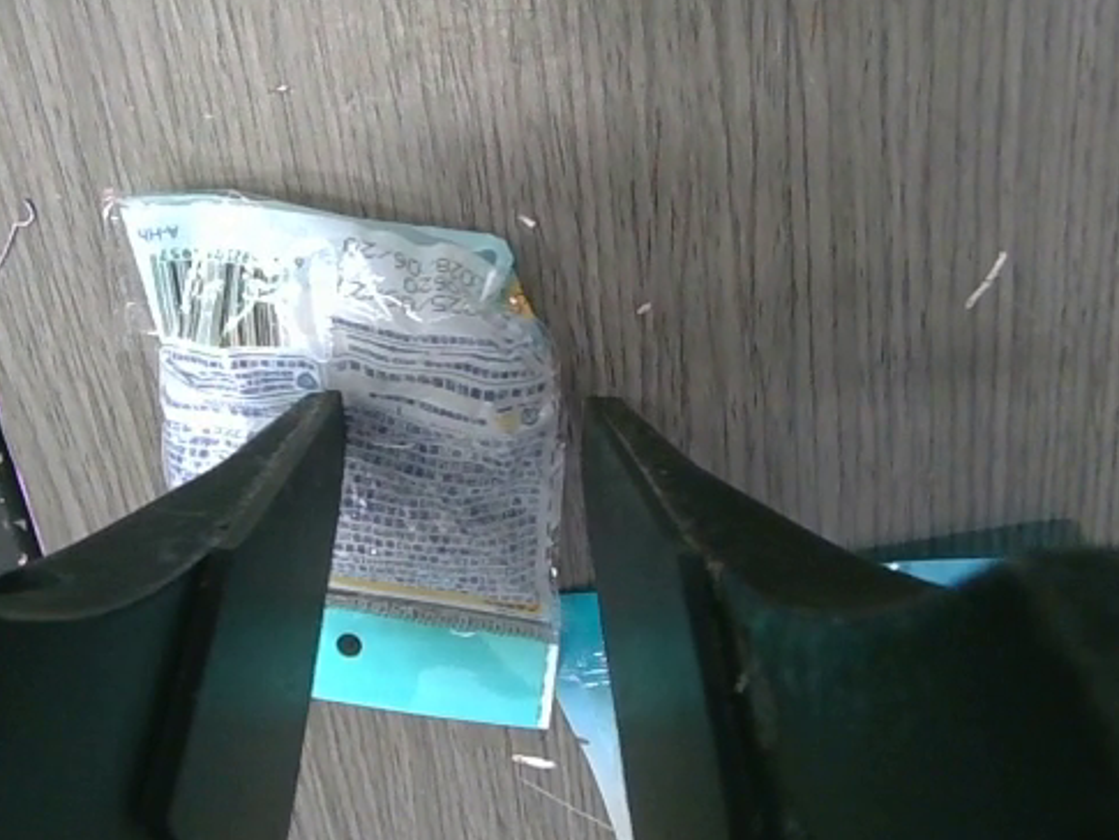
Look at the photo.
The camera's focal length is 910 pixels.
Could you tell me the width of the barcode near x=213, y=296?
=> Best guess: 1.6 cm.
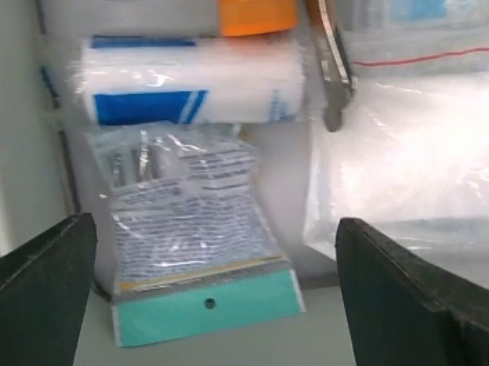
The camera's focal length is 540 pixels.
Could you tell me the width of the gauze roll near x=126, y=80?
=> Best guess: 3.1 cm.
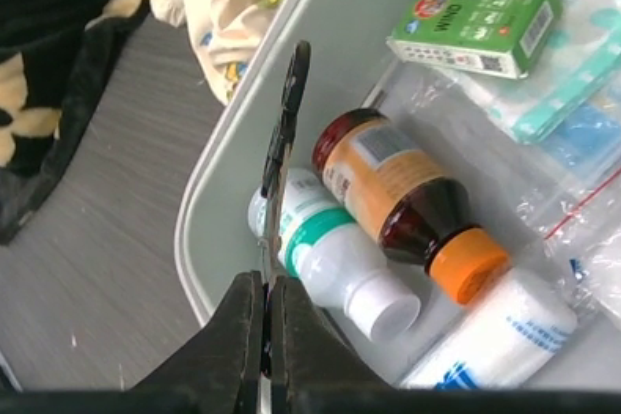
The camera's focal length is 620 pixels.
Could you tell me the width of the brown bottle near x=403, y=199?
=> Best guess: 3.9 cm.
